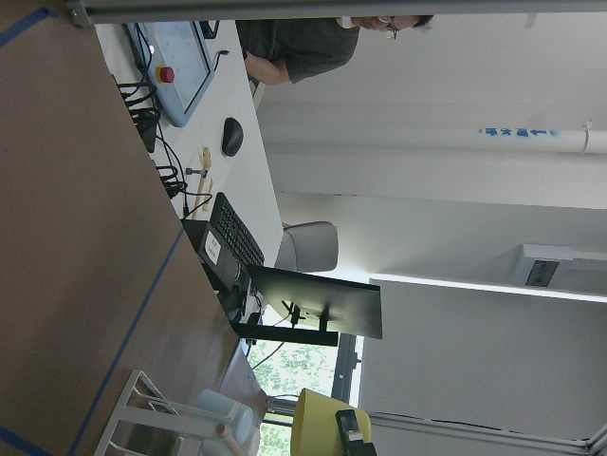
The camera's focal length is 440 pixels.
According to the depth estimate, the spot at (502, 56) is 237 cm from the camera.
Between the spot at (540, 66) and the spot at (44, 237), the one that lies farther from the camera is the spot at (540, 66).
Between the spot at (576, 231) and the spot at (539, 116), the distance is 73 cm.
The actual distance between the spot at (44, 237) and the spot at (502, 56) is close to 250 cm.
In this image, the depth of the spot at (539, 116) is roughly 255 cm.
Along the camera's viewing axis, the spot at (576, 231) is 227 cm out.
